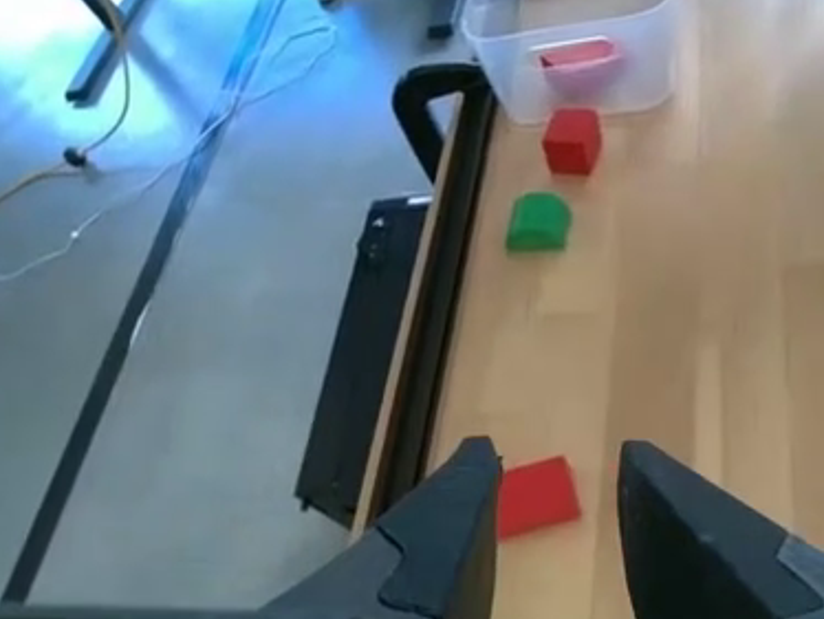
1. In gripper-forward terms, how far away is the red block near (536, 487) from the tips?
Something like 0.225 m.
2. How much approach distance remains between the fingertips and the green block near (540, 221)?
Around 0.355 m to go.
